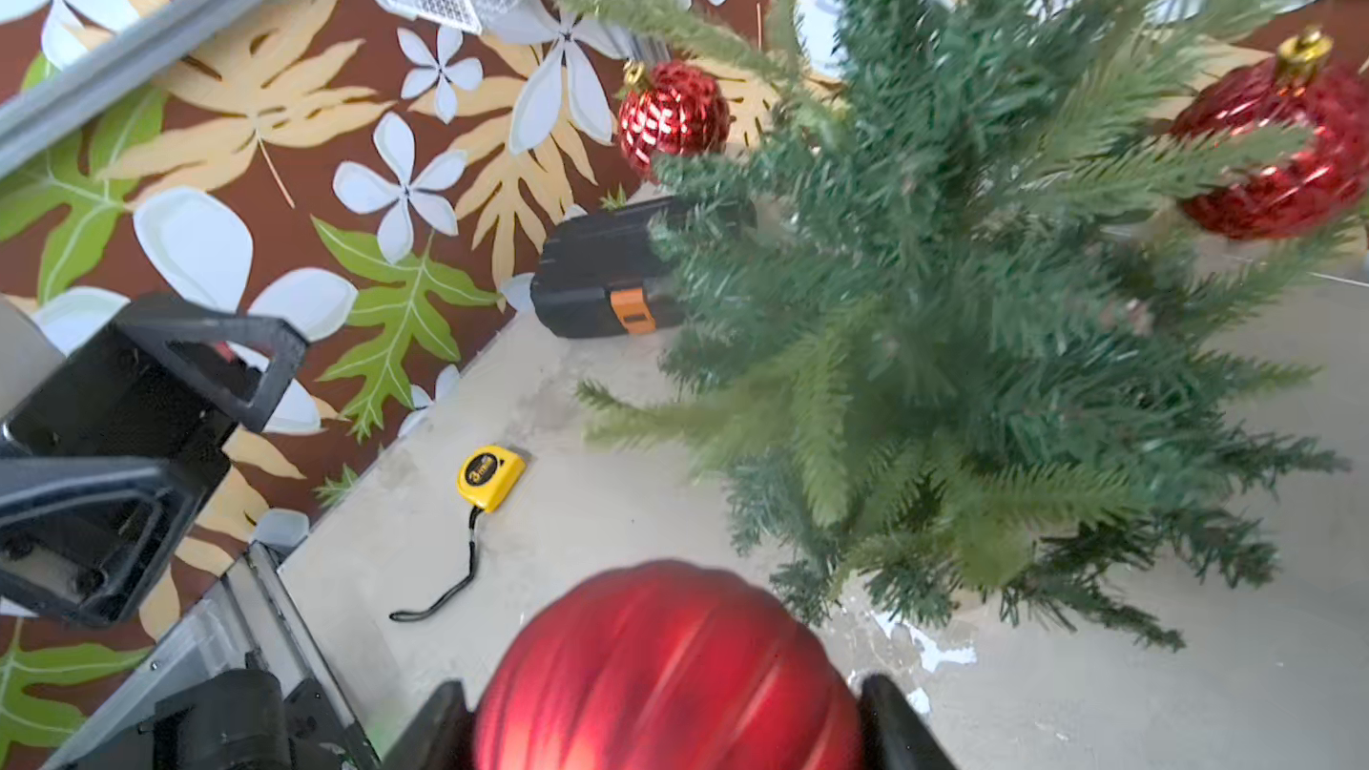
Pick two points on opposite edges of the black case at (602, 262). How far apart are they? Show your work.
Actual span ≈ 13.9 cm
Endpoints: (598, 213), (610, 334)
Span in the image = √((610 − 598)² + (334 − 213)²) = 122 px
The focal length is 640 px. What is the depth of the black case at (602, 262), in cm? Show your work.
Distance from the camera = focal length × actual span ÷ span in the image = 640 × 13.9 ÷ 122 = 72.9 cm
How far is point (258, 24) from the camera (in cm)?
56.4
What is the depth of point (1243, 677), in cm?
36.3
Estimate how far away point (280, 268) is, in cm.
64.0
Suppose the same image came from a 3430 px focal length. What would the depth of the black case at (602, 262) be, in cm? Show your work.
Distance from the camera = focal length × actual span ÷ span in the image = 3430 × 13.9 ÷ 122 = 390.8 cm
